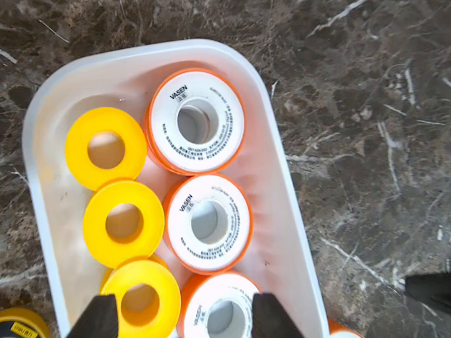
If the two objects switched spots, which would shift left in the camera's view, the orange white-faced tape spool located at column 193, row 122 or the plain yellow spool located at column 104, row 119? the orange white-faced tape spool
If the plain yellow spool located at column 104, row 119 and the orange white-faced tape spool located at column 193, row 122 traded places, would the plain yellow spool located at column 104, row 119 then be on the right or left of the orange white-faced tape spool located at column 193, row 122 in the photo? right
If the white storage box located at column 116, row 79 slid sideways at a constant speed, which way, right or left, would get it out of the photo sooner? left
